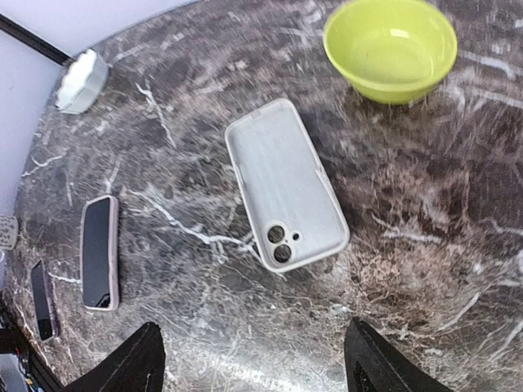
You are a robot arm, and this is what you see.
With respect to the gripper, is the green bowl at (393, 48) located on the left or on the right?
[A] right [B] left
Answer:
[A]
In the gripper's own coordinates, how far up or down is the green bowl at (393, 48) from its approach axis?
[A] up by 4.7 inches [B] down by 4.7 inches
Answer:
[A]
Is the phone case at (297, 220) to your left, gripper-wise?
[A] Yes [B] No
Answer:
[B]
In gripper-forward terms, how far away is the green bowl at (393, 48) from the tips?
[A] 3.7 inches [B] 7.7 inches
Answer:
[B]
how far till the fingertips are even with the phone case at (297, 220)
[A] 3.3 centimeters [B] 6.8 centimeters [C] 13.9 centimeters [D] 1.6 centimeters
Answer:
[C]
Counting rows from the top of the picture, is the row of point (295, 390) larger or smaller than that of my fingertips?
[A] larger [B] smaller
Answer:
[A]
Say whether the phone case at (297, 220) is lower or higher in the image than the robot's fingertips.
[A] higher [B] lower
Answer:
[A]
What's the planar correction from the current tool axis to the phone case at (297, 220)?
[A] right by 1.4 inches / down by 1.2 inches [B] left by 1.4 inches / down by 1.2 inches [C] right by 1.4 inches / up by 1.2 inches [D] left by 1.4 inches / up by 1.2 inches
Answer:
[A]
